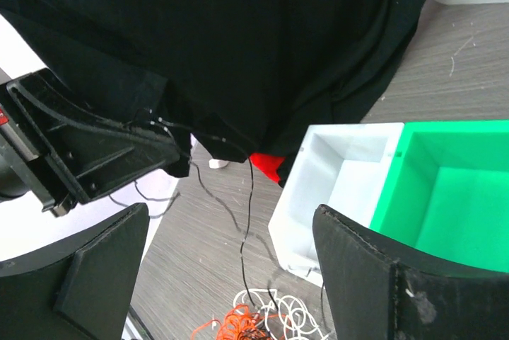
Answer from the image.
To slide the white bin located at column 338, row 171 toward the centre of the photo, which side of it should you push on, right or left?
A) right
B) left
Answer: A)
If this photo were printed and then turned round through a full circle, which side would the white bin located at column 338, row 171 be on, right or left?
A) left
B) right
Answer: B)
